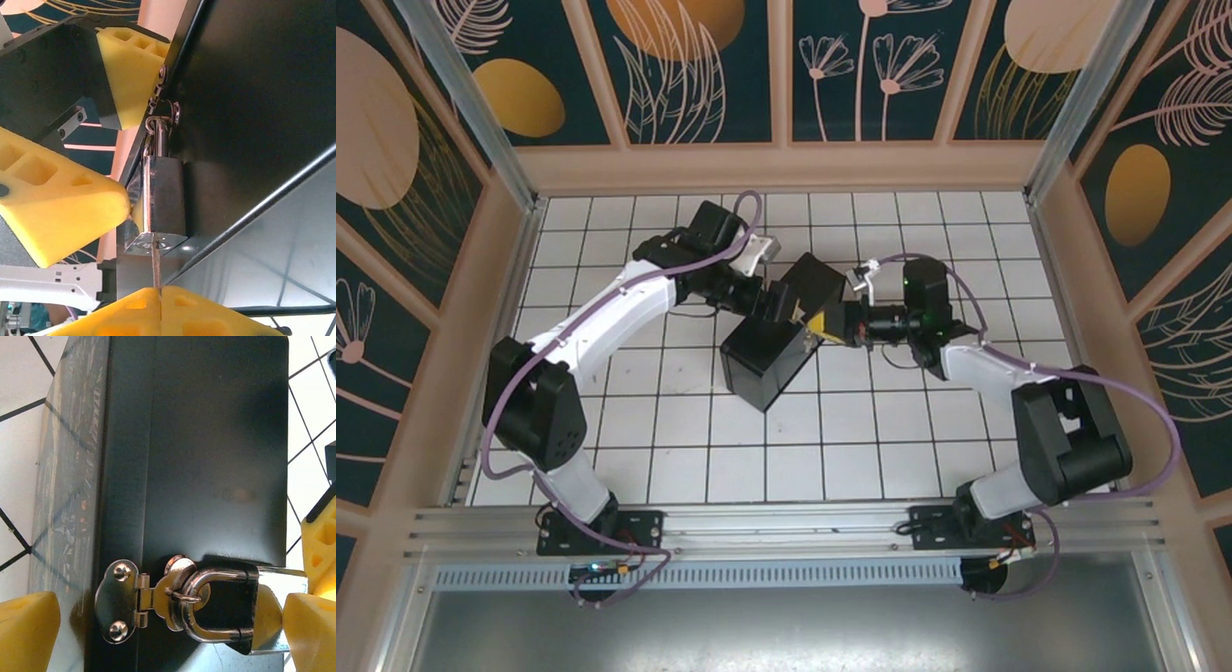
<question>Give the fingertip-relative position of the padlock at 164,199, gripper frame. Tell me briefly.</question>
<answer>About 0.002 m right, 0.022 m up and 0.026 m forward.</answer>
